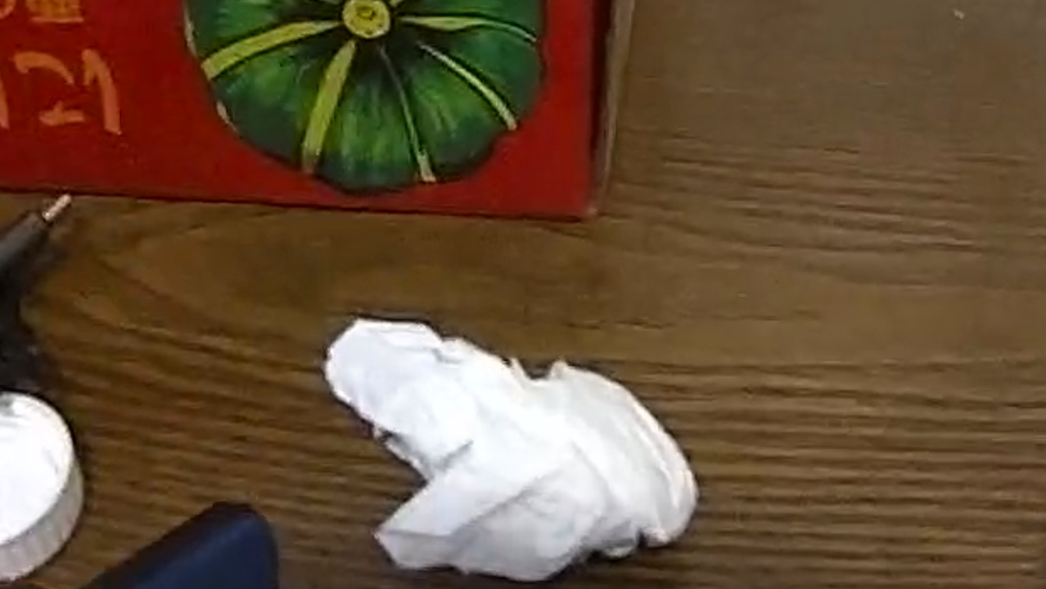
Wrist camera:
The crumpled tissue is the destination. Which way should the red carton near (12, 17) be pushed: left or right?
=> right
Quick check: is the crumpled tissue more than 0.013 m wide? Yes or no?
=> yes
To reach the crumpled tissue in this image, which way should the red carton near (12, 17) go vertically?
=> down
